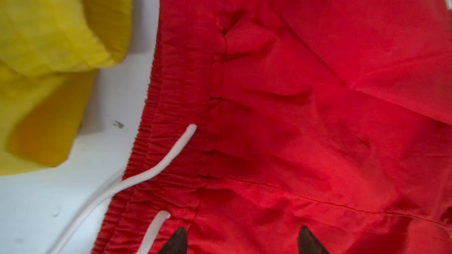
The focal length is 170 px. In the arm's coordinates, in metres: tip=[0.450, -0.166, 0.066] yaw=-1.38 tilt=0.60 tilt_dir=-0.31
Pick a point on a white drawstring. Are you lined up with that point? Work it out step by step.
White drawstring: pixel (151, 173)
Where the gripper would land, going straight down: (223, 210)
Gap right in the picture ≈ -0.049 m
Gap up in the picture ≈ 0.029 m
Picture right, in the arm's axes = (cos(yaw), sin(yaw)) = (cos(-1.38), sin(-1.38)) = (0.190, -0.982)
Picture up, in the arm's axes = (-sin(yaw), cos(yaw)) = (0.982, 0.190)
Move = gap right * picture right + gap up * picture up = -0.049 * (0.190, -0.982) + 0.029 * (0.982, 0.190) = (0.019, 0.054) m
Target = tip + move = (0.450, -0.166) + (0.019, 0.054) = (0.469, -0.112) m
Length of the move = sqrt(0.019^2 + 0.054^2) = 0.057 m
Lined up (within 0.02 m)? 0.057 >= 0.02, so no
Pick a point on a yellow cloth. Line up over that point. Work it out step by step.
Yellow cloth: pixel (64, 28)
Where the gripper would land, going straight down: (223, 210)
Gap right in the picture ≈ -0.086 m
Gap up in the picture ≈ 0.101 m
Picture right, in the arm's axes = (cos(yaw), sin(yaw)) = (cos(-1.38), sin(-1.38)) = (0.190, -0.982)
Picture up, in the arm's axes = (-sin(yaw), cos(yaw)) = (0.982, 0.190)
Move = gap right * picture right + gap up * picture up = -0.086 * (0.190, -0.982) + 0.101 * (0.982, 0.190) = (0.083, 0.104) m
Target = tip + move = (0.450, -0.166) + (0.083, 0.104) = (0.533, -0.062) m
Length of the move = sqrt(0.083^2 + 0.104^2) = 0.133 m
Lined up before the move (within 0.02 m)? 0.133 >= 0.02, so no
